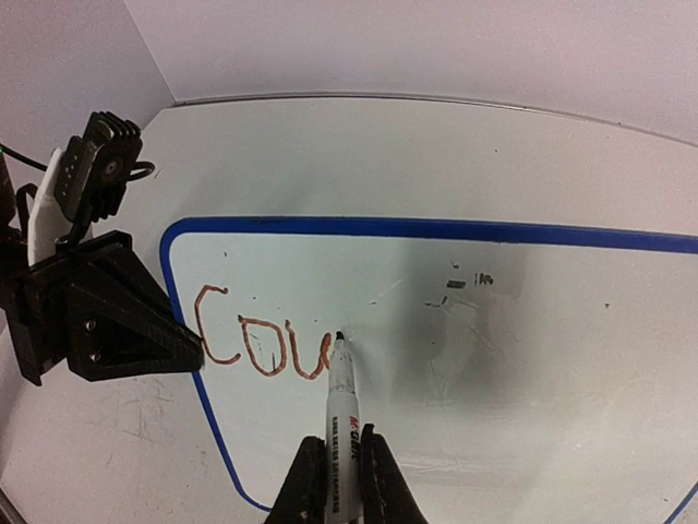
### Give the depth of the white marker seen at (344, 399) relative to the camera. Answer in inches. Answer in a sentence.
It's roughly 4.2 inches from the lens.

### Between the white marker seen at (344, 399) and the spot at (188, 120), what's the distance (inches)? Tell me briefly.
Roughly 26.7 inches in a straight line.

### Quick one: depth of the spot at (200, 271) (inches)? Tell me briefly.
6.2 inches.

